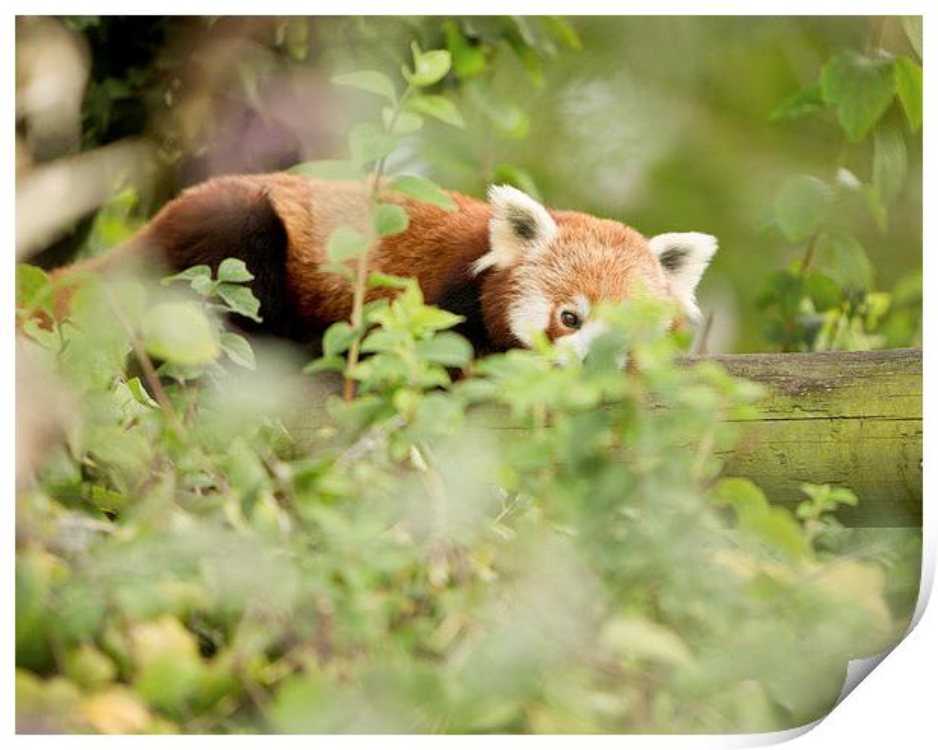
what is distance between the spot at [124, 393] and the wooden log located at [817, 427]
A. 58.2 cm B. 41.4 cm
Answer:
A. 58.2 cm
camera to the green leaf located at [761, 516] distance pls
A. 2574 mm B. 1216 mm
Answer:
B. 1216 mm
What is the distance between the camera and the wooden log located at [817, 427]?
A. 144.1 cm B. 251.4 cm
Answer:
A. 144.1 cm
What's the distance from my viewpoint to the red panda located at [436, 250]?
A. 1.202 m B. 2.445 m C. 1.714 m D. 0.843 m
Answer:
C. 1.714 m
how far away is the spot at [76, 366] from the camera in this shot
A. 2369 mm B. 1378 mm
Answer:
B. 1378 mm
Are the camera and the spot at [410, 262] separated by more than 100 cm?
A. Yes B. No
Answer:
A. Yes
